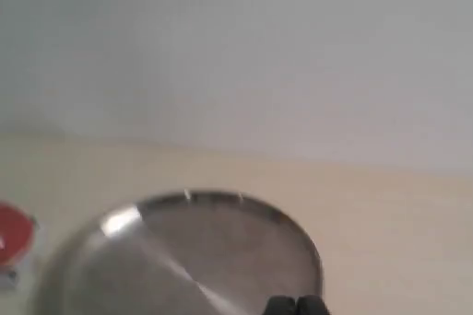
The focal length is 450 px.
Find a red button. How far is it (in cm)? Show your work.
Location: (17, 227)
Endpoints: (17, 208), (17, 262)
Apparent span = 262 - 208 = 54 px
Actual span ≈ 5.3 cm
Depth = focal length · actual span / apparent span = 450 · 5.3 / 54 = 44.2 cm
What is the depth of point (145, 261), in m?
0.47
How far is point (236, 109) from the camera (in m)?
0.56
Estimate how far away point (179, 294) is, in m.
0.45
